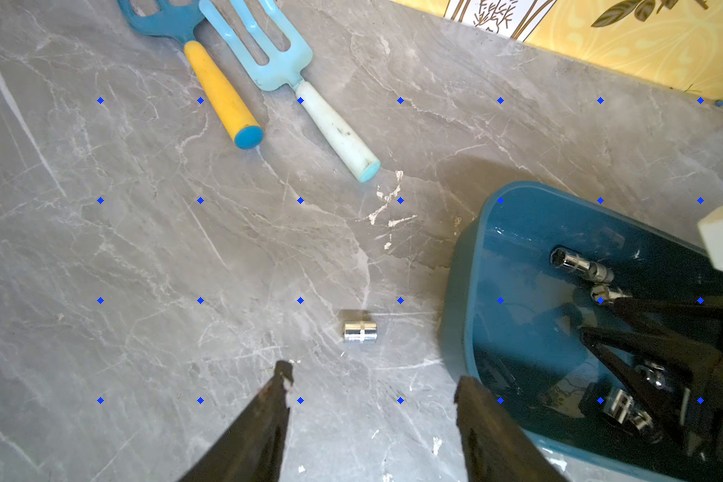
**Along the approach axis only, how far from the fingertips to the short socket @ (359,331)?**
Approximately 9.2 cm.

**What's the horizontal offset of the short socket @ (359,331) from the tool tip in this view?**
Left by 0.6 cm.

